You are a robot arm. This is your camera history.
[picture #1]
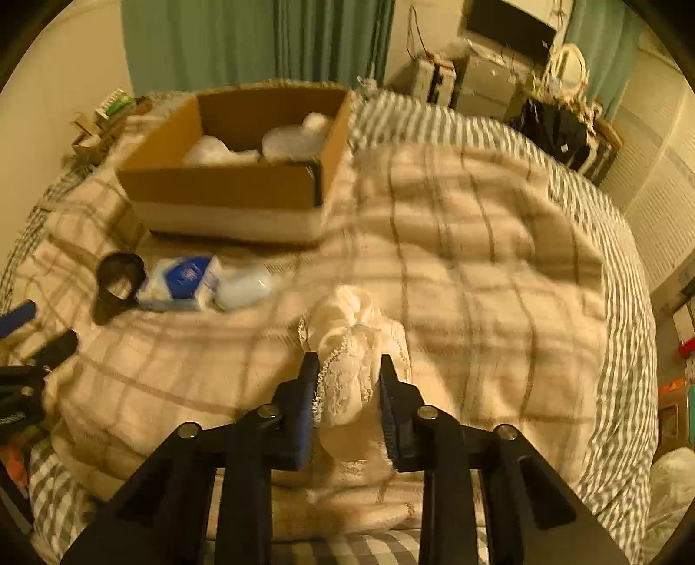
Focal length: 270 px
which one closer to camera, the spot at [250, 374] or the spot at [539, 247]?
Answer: The spot at [250, 374]
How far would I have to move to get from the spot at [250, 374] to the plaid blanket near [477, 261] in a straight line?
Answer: 21.0 centimeters
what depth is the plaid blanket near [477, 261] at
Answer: 22.6 centimeters
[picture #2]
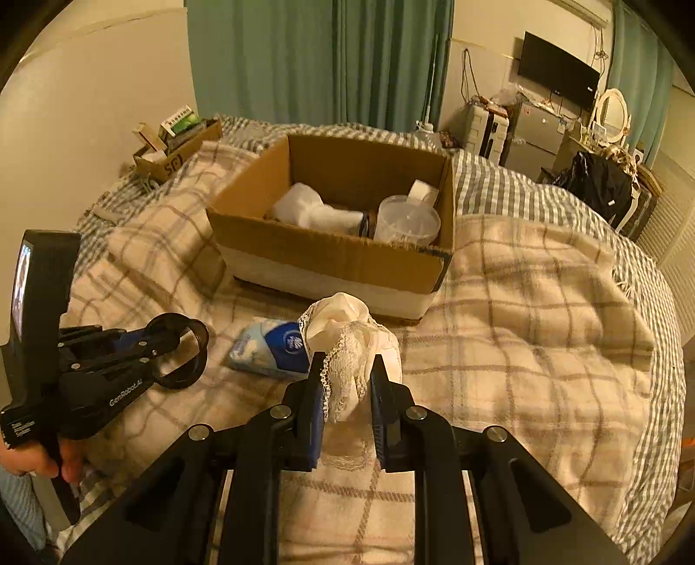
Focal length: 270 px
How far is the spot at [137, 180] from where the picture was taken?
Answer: 50.7 centimeters
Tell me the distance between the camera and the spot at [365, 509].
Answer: 11.7 centimeters
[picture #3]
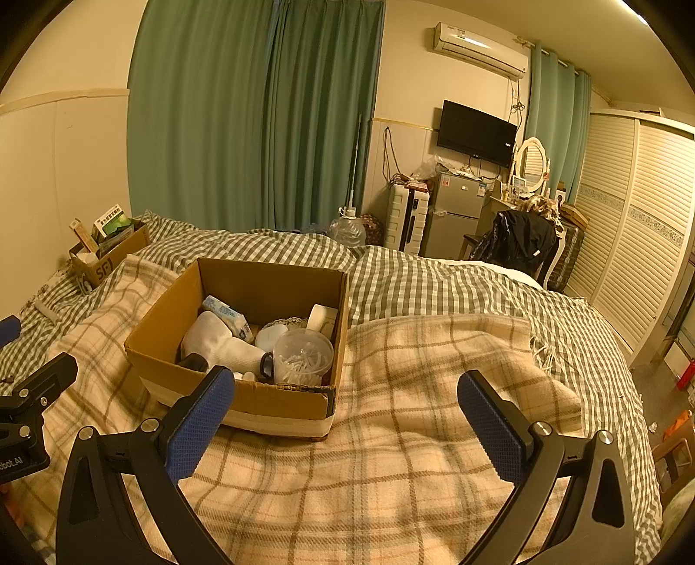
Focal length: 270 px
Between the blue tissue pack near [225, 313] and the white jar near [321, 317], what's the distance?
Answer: 13.4 centimeters
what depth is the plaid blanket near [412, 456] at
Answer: 21.4 centimeters
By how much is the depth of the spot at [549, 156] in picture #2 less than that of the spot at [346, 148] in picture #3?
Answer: 74.1 centimeters
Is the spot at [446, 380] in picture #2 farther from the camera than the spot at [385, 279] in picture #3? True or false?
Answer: False
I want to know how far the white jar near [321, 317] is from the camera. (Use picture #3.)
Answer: 31.2 centimeters
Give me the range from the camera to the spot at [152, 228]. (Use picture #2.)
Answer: 25.9 centimeters
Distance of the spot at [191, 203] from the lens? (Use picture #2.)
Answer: 30.5 centimeters
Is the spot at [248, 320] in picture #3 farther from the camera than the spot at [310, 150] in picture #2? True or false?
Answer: True
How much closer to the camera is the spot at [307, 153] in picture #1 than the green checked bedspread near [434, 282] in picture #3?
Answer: 23.3 centimeters
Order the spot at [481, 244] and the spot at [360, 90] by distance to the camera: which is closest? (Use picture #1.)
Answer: The spot at [481, 244]
